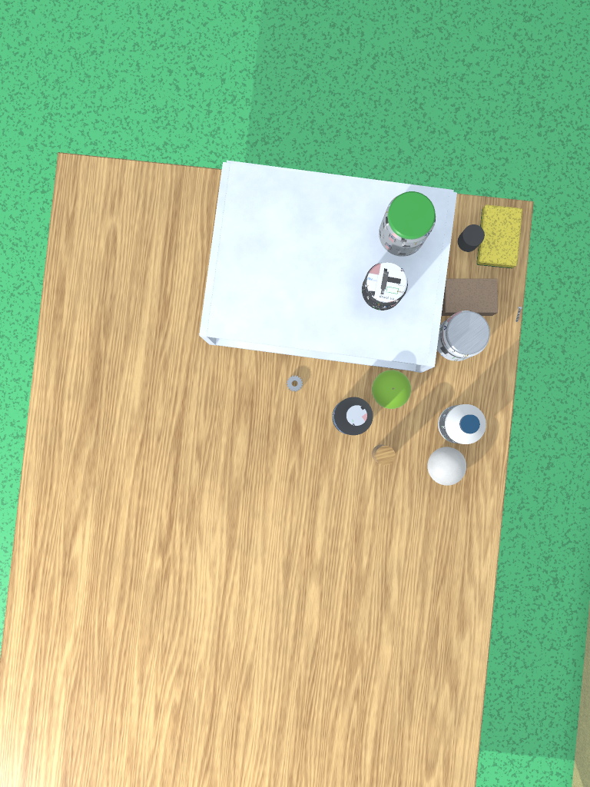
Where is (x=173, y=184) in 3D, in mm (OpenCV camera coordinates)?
(-208, -357, 1745)

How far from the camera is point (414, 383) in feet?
5.68

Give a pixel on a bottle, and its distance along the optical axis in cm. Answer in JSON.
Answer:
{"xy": [353, 416], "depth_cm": 149.9}

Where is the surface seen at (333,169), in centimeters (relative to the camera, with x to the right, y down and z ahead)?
(9.2, -52.9, 241.1)

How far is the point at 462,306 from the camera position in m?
1.68

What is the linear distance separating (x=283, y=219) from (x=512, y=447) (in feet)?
3.45

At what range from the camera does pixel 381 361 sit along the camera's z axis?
1.72m

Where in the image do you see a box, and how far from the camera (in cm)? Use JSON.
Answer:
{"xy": [470, 296], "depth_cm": 168.5}

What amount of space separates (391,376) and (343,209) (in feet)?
0.95

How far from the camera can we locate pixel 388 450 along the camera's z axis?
163.9cm

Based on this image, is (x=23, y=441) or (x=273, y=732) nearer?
(x=273, y=732)

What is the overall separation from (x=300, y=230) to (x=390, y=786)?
932 mm

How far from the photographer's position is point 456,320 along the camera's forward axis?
160.3 centimetres

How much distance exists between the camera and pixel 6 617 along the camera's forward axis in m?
1.72

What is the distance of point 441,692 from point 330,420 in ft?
1.61

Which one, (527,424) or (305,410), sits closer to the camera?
(305,410)

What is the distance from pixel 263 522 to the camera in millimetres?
1726

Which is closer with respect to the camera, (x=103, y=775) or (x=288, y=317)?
(x=288, y=317)

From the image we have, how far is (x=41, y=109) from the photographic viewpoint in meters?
2.42
